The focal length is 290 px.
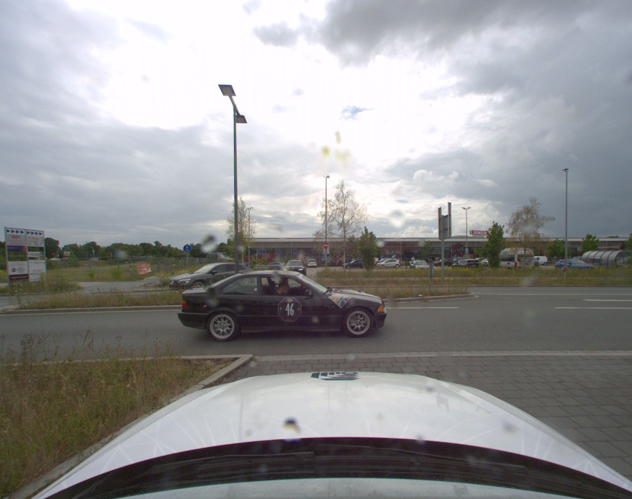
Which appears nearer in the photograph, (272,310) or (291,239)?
(272,310)

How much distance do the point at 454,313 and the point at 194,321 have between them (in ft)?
21.3

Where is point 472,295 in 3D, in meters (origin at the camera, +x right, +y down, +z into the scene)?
(6.08, 1.76, 10.75)

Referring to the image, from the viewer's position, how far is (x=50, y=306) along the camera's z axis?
9519 mm

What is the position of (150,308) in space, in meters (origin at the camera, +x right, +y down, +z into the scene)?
(-5.18, 1.84, 9.21)

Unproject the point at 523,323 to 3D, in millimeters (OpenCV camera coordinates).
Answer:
(4909, 1728, 6467)

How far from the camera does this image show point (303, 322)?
573 centimetres

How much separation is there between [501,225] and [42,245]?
118 ft

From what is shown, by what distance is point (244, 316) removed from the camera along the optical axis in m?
5.74

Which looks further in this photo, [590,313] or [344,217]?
[344,217]

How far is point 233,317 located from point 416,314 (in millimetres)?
4852

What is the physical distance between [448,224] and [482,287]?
12.9ft

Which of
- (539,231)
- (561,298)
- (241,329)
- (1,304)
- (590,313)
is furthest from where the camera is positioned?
(539,231)

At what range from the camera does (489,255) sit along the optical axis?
28.5m

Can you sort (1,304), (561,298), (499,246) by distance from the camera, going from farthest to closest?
(499,246) → (1,304) → (561,298)

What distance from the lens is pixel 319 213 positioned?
81.4 ft

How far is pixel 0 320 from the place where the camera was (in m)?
8.32

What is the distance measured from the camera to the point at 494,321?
6.76m

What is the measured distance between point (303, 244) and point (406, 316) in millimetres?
62301

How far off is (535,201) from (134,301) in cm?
2756

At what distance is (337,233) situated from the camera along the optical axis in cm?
2582

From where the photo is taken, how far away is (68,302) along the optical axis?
9986 millimetres

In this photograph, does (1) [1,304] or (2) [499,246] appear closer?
(1) [1,304]
